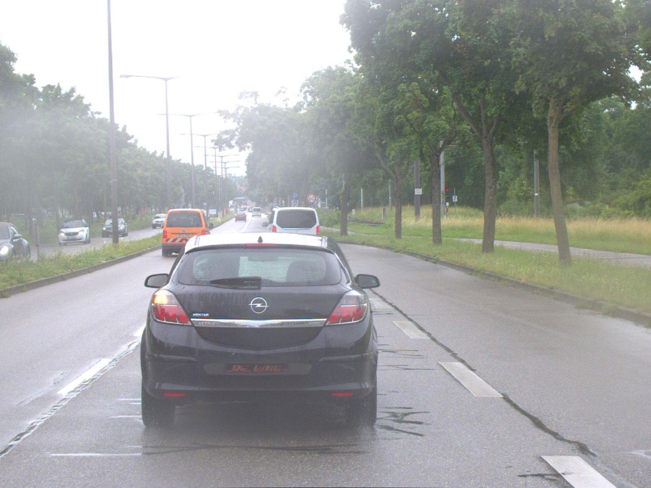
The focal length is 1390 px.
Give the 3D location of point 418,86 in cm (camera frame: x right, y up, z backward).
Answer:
(363, 614, -5466)

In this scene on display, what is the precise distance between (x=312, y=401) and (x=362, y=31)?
37.2 metres

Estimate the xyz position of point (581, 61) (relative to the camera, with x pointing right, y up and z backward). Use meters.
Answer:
(5.73, 4.06, -31.18)

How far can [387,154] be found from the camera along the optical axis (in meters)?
77.7

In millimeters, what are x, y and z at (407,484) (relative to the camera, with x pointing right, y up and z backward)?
(499, -1453, -8462)

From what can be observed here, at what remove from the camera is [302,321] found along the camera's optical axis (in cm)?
898

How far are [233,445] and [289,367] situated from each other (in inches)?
27.9

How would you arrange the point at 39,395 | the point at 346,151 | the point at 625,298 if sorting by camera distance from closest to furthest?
the point at 39,395 < the point at 625,298 < the point at 346,151

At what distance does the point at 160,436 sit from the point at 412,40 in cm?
3503

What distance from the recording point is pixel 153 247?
56.4m

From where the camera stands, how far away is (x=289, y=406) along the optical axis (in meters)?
8.92

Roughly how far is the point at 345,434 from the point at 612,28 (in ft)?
74.2

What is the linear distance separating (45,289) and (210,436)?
69.5 ft

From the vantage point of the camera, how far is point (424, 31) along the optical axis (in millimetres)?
43352

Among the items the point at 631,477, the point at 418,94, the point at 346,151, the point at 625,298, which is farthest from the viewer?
the point at 346,151

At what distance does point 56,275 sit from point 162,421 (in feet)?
77.9

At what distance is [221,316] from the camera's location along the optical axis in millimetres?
8993

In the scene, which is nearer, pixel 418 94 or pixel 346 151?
pixel 418 94

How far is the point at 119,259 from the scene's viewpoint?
43412mm

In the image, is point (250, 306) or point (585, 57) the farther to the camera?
point (585, 57)

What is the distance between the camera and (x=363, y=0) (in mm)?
44249

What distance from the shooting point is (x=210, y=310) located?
8.97m

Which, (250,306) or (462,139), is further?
(462,139)
